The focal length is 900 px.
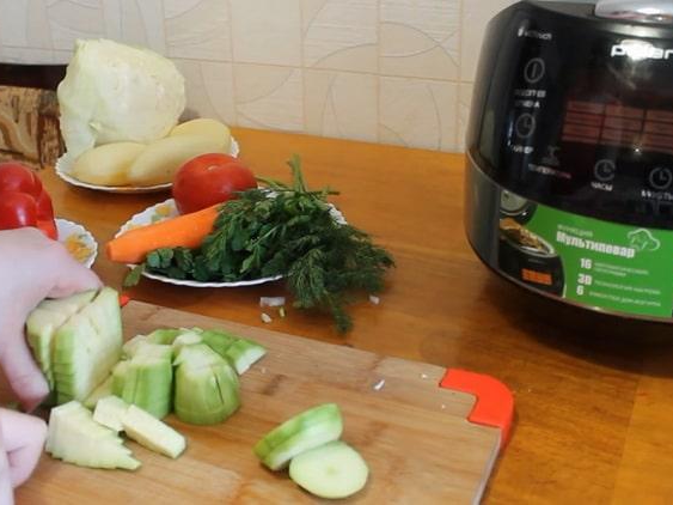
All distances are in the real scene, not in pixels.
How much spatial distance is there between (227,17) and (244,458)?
0.81m

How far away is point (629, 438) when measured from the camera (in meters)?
0.70

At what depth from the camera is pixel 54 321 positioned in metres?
0.72

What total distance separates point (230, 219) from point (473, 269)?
26 centimetres

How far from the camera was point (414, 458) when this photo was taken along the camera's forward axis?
66cm

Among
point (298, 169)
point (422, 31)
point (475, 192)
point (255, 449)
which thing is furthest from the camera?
point (422, 31)

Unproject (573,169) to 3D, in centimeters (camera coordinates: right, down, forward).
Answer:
(19, -7, 71)

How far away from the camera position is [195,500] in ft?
2.06

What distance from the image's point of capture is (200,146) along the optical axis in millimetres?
1179

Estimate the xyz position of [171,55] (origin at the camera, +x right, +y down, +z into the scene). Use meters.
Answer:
(-0.25, -0.30, 1.37)

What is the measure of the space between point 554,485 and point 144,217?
594 mm

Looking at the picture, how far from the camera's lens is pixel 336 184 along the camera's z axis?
118cm

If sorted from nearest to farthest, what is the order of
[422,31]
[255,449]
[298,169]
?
1. [255,449]
2. [298,169]
3. [422,31]

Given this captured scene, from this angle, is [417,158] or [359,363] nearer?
[359,363]

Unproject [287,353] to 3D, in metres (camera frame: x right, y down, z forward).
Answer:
(-0.04, 0.09, 0.79)

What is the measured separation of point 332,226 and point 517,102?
252 millimetres

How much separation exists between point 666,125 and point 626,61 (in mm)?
56

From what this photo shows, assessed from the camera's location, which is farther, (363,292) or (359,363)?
(363,292)

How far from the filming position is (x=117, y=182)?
1161mm

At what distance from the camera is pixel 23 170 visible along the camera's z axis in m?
1.00

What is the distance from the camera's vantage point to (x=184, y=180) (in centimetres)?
103

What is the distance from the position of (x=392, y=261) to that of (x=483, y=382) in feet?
0.74

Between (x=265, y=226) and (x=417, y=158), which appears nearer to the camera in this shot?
(x=265, y=226)
